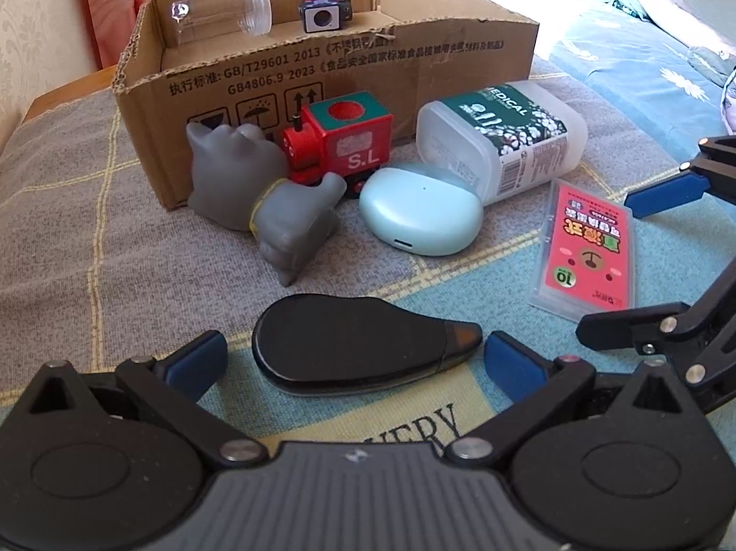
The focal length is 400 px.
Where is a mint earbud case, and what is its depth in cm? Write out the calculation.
Location: (422, 209)
Edge pixels: (362, 188), (480, 229)
Apparent span = sqrt((480 - 362)**2 + (229 - 188)**2) = 125 px
Actual span ~ 5.8 cm
Depth = focal length * actual span / apparent span = 400 * 5.8 / 125 = 18.6 cm
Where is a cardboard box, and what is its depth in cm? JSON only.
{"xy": [308, 61], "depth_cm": 17.0}
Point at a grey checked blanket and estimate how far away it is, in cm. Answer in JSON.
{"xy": [71, 214], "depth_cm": 19.2}
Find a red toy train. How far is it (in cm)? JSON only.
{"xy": [342, 141], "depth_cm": 17.1}
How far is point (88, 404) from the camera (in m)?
0.065
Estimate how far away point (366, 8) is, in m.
0.388
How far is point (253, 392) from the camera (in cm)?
13.8
